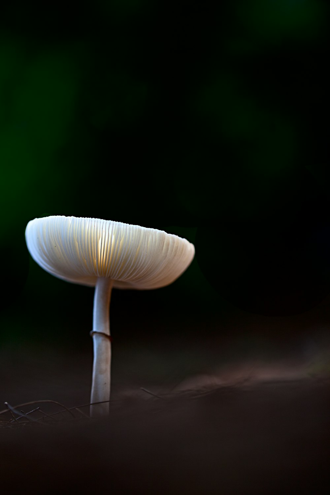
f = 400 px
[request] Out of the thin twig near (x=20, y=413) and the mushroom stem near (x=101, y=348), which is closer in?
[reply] thin twig
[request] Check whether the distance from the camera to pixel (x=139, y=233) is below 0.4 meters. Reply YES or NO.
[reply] YES.
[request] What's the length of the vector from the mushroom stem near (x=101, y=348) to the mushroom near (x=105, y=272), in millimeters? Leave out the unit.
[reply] 39
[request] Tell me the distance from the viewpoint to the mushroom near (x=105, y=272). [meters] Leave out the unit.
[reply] 0.212
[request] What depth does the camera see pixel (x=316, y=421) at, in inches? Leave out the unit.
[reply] 3.1
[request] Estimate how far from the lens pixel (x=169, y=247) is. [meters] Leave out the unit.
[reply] 0.198
